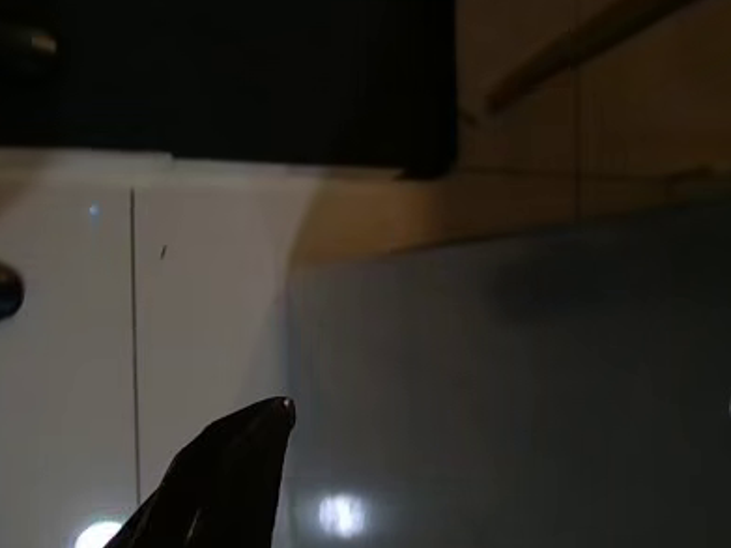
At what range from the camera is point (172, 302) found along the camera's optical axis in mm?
861

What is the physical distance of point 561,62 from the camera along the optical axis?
79.8 centimetres

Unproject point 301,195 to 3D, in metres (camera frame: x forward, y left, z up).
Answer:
(0.894, 0.072, 0.091)

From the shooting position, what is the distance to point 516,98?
2.995 ft

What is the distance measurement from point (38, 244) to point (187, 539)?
82.2cm

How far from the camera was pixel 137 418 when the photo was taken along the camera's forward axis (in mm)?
853

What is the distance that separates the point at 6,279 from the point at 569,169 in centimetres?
66.6

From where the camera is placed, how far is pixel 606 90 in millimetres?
977

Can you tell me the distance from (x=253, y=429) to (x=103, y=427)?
803mm

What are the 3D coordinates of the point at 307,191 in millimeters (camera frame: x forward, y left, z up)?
(896, 65, 95)

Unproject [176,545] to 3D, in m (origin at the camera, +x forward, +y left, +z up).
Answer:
(0.078, 0.019, -0.027)

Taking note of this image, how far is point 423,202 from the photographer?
3.055ft

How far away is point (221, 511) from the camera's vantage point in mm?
87

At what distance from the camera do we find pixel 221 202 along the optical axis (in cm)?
87.3

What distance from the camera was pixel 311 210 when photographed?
0.897 metres
